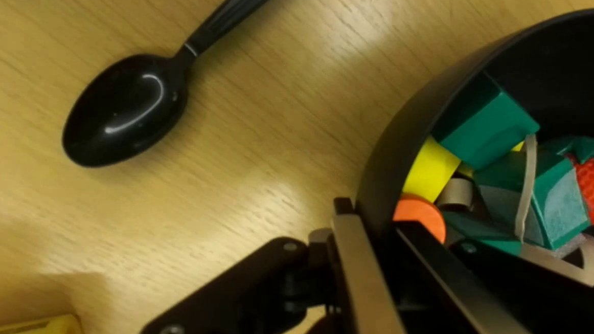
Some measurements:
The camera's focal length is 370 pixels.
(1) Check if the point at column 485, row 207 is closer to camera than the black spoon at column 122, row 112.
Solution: No
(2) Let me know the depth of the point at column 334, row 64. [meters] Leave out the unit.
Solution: 0.183
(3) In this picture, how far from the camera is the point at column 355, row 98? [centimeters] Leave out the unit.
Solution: 18.9
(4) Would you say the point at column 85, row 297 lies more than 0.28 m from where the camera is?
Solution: No
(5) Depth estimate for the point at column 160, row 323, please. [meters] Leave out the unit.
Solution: 0.083
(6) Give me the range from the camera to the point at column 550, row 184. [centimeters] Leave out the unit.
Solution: 16.7
